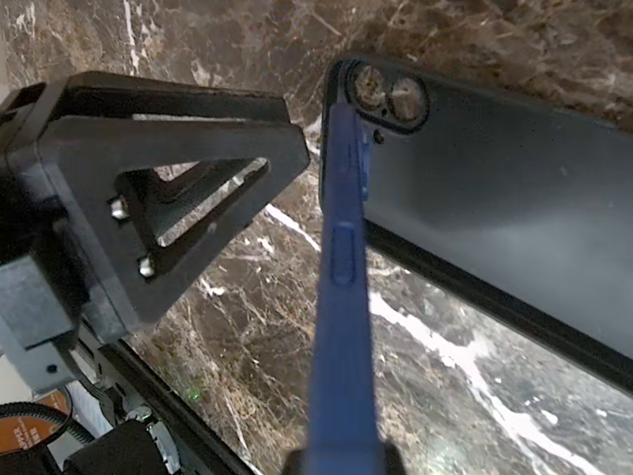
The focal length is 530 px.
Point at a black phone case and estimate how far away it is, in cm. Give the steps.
Pixel: (607, 237)
Opposite edges: (481, 309), (576, 113)
Size in the image = √((576 - 481)² + (309 - 113)²) = 218 px
Real size ≈ 7.4 cm
Depth = focal length · real size / size in the image = 530 · 7.4 / 218 = 18.0 cm
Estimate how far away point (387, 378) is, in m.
0.242
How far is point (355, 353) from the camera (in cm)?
7.4
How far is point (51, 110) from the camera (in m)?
0.171
